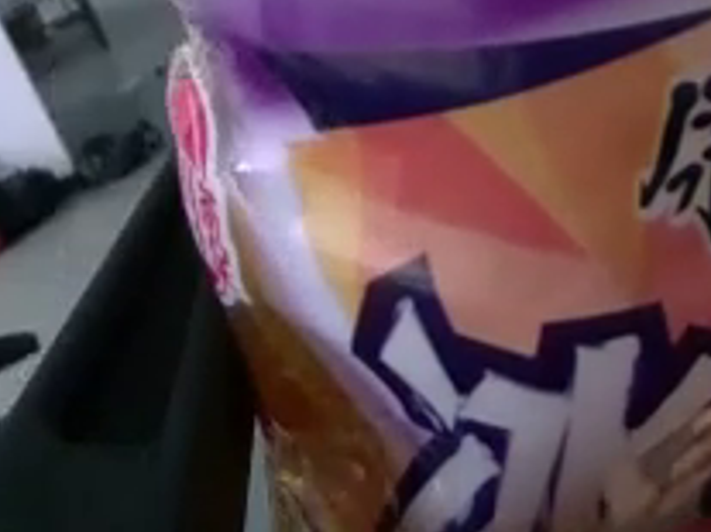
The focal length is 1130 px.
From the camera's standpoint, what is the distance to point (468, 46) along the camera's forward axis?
2.47 inches

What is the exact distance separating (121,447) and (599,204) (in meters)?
0.038

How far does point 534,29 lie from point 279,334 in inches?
1.26

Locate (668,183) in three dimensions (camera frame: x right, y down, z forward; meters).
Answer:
(0.019, -0.005, 0.067)

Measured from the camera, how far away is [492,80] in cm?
6.4

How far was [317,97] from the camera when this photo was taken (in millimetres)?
69

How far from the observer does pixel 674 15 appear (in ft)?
0.199

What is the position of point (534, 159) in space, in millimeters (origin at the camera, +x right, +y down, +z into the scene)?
(11, -6, 66)

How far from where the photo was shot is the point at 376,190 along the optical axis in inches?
2.77

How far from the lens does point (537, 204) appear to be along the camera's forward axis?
0.223 ft

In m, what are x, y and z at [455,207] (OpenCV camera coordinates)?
(0.006, -0.004, 0.069)

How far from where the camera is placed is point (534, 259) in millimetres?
70

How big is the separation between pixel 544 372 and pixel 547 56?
0.075 feet

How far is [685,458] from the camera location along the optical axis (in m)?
0.081

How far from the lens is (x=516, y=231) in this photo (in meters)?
0.069
